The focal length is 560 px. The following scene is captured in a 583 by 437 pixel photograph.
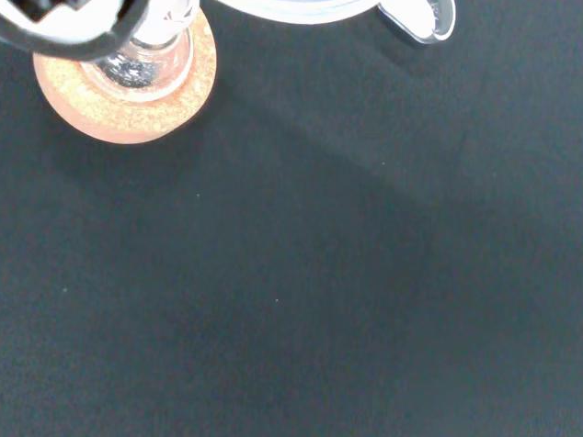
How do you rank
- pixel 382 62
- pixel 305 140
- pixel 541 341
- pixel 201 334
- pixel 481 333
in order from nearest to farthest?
1. pixel 201 334
2. pixel 305 140
3. pixel 382 62
4. pixel 481 333
5. pixel 541 341

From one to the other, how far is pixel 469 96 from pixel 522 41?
2.66 inches

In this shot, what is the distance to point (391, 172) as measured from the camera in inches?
13.56

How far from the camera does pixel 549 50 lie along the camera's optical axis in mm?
413

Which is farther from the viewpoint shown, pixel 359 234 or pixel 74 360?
pixel 359 234

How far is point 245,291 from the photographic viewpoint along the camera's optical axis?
29.8cm

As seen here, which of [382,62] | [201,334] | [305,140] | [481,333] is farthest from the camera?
[481,333]

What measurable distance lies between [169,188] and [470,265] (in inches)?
8.08

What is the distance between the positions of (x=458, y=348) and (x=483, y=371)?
2.7 centimetres

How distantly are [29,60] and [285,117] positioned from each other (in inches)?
5.06

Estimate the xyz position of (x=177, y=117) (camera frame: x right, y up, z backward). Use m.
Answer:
(-0.052, 0.046, -0.256)

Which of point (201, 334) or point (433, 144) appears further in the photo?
point (433, 144)

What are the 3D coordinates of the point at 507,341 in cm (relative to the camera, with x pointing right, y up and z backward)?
(14.6, -8.4, -38.3)

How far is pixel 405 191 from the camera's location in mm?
349

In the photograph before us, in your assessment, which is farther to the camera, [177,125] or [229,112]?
[229,112]

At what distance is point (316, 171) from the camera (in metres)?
0.320

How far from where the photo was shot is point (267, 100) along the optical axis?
1.010 ft

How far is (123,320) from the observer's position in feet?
0.883

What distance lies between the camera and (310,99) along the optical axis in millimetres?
320

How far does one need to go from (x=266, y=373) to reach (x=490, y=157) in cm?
21.0

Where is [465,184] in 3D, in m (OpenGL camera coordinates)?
(0.115, 0.022, -0.372)

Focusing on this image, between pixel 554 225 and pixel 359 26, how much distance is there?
0.205 metres

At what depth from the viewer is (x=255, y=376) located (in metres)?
0.299
